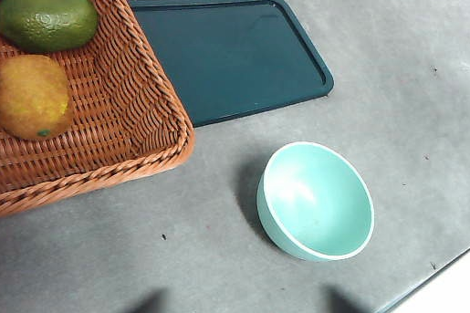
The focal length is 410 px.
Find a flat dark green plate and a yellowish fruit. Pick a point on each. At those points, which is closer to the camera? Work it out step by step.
Flat dark green plate: at (226, 55), depth ≈ 49.0 cm
Yellowish fruit: at (33, 98), depth ≈ 30.5 cm
Comparison: 30.5 < 49.0
Closer: yellowish fruit
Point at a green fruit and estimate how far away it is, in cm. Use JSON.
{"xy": [47, 16], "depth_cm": 34.1}
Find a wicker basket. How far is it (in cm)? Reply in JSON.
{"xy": [144, 115], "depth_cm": 36.8}
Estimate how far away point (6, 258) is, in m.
0.306
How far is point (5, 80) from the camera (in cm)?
30.6
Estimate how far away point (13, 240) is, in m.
0.313
